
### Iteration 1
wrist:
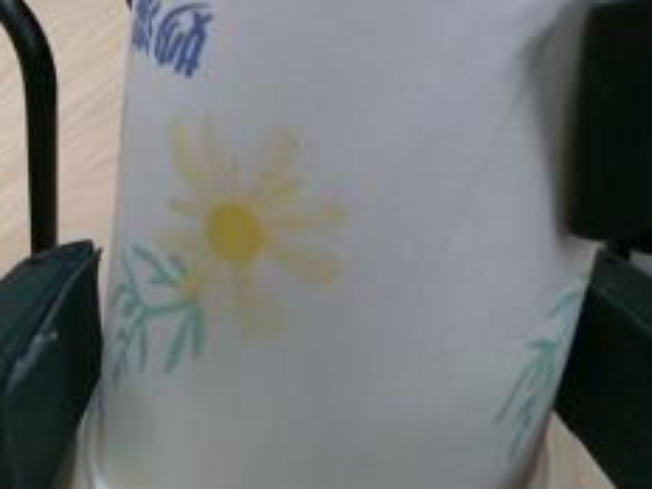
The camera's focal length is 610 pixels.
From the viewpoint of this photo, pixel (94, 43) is forty-one centimetres away.
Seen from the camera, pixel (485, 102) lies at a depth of five centimetres.
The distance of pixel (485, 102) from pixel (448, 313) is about two centimetres.
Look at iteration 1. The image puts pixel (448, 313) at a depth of six centimetres.

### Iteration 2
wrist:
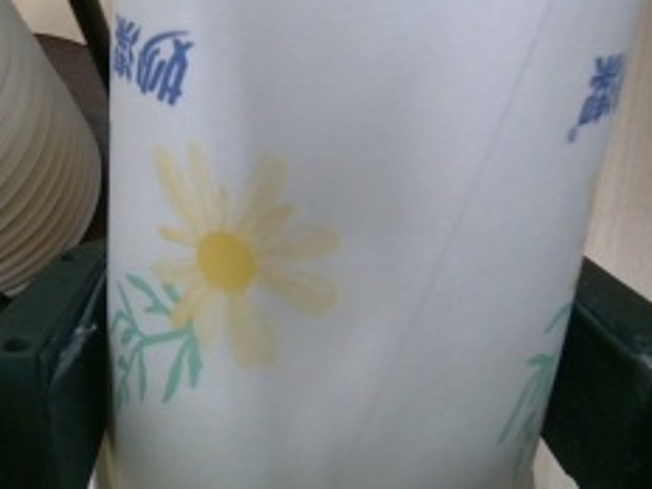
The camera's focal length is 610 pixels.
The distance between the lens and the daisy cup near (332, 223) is five centimetres.
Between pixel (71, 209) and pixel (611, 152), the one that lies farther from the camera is pixel (611, 152).

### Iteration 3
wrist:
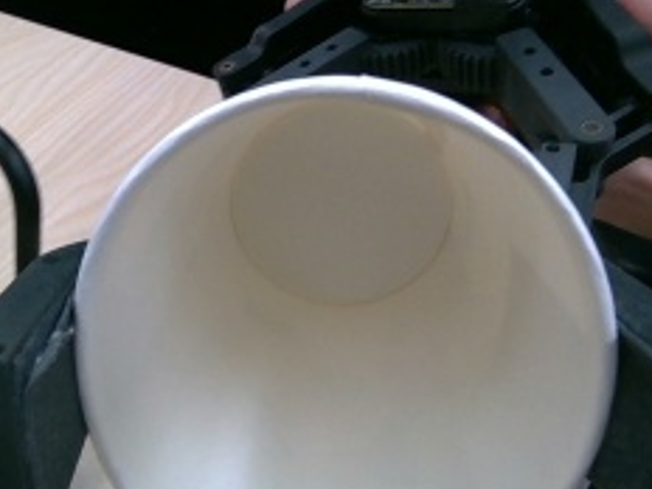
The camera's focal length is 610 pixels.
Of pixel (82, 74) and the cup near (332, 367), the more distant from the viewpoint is pixel (82, 74).
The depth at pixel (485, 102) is nineteen centimetres.
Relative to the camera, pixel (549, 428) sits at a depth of nine centimetres.
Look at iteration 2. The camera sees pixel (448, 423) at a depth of six centimetres.
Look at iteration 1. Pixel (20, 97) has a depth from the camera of thirty-three centimetres.
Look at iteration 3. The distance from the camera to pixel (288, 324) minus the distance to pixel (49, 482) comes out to seven centimetres.
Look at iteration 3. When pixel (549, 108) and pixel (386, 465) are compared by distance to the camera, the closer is pixel (386, 465).
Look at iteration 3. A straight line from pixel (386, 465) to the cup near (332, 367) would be three centimetres long.
